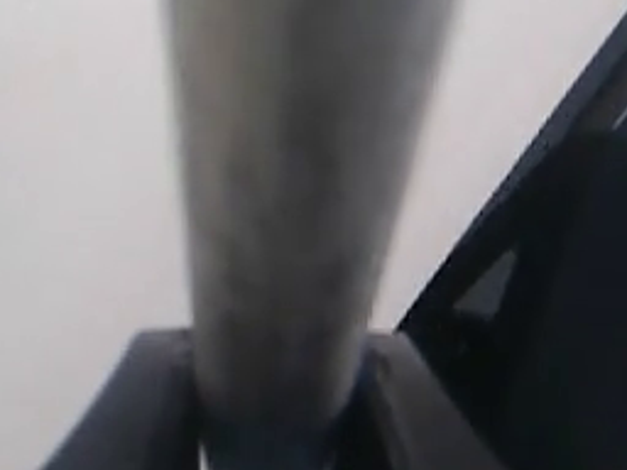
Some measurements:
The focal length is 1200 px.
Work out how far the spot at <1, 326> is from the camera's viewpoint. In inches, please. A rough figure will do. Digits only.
13
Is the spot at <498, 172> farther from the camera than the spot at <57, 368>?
Yes
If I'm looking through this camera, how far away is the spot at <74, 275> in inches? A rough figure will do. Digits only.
13
